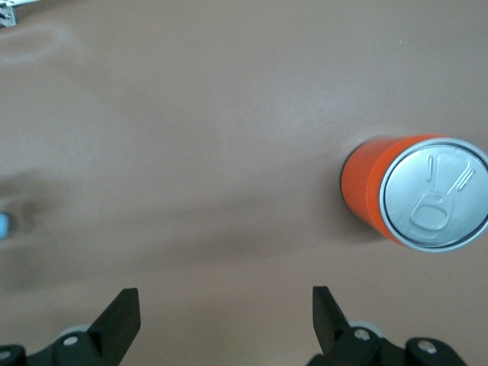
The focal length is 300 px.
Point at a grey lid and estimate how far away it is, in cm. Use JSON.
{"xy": [435, 186], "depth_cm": 41.9}
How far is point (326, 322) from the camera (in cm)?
12.3
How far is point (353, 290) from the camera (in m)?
0.654
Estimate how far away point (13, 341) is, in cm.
75.7
